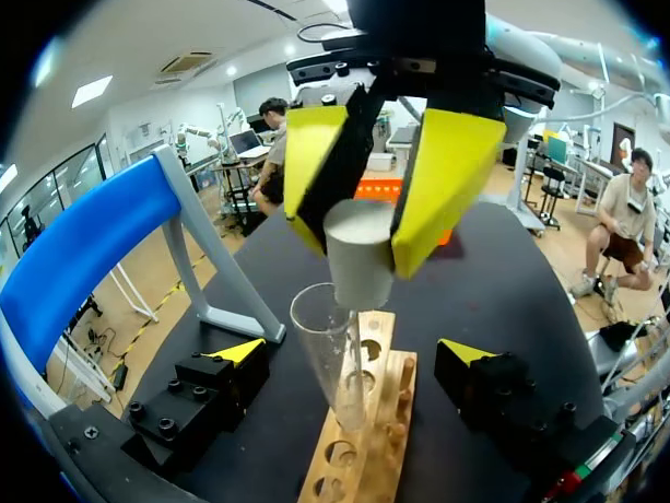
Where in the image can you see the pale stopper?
(360,272)

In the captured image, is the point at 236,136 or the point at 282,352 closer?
the point at 282,352

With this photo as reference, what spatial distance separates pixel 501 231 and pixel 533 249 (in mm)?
96

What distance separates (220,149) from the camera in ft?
7.592

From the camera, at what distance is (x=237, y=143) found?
1896 mm

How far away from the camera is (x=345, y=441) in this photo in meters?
0.165

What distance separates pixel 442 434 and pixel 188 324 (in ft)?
1.335

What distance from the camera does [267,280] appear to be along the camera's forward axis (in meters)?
0.407

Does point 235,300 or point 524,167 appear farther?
point 524,167

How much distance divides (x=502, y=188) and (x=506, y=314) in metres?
3.296

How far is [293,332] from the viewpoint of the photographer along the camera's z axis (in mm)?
306

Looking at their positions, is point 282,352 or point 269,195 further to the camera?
point 269,195

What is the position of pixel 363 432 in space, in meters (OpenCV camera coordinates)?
(0.024, 0.173, 0.171)

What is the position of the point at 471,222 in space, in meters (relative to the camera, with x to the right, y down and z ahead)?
(0.327, -0.072, 0.487)

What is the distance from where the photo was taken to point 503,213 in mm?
512

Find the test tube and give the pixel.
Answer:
[329,351]

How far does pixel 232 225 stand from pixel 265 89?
4241mm

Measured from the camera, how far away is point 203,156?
4375 millimetres

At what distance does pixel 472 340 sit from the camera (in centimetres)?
24.9
